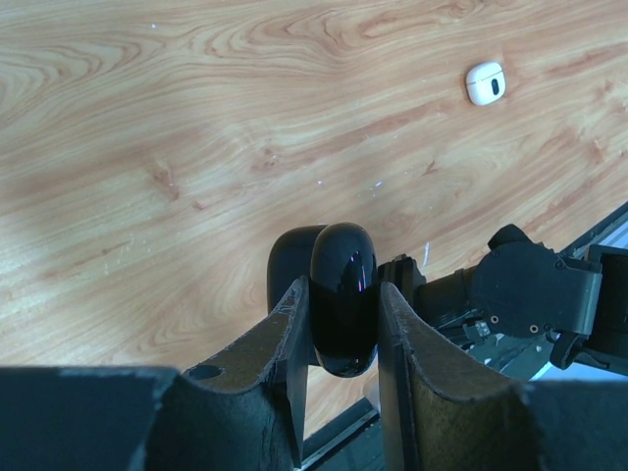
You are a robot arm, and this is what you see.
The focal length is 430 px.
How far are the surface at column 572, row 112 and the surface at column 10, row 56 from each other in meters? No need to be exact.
About 0.66 m

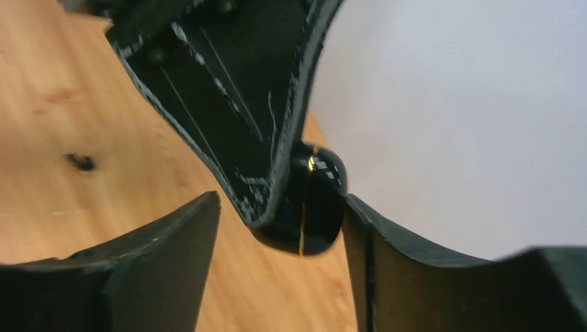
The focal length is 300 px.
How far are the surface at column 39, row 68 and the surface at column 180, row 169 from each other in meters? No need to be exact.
About 0.20 m

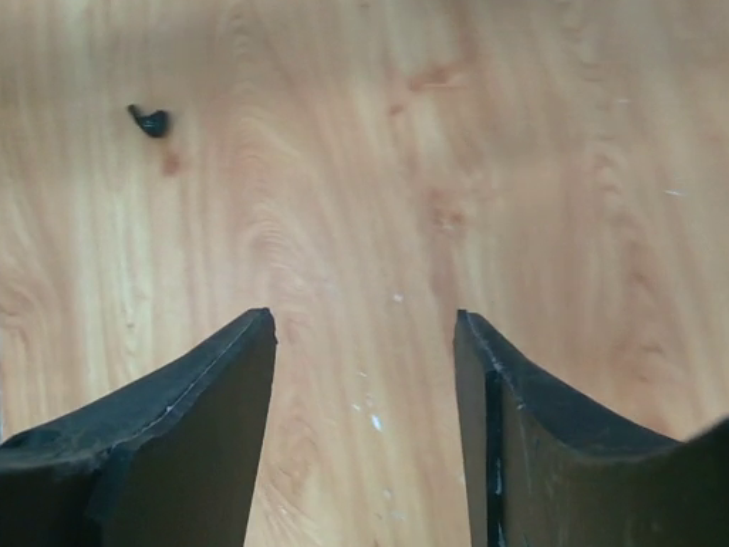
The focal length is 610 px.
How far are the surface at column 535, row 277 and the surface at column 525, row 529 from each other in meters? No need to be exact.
About 0.29 m

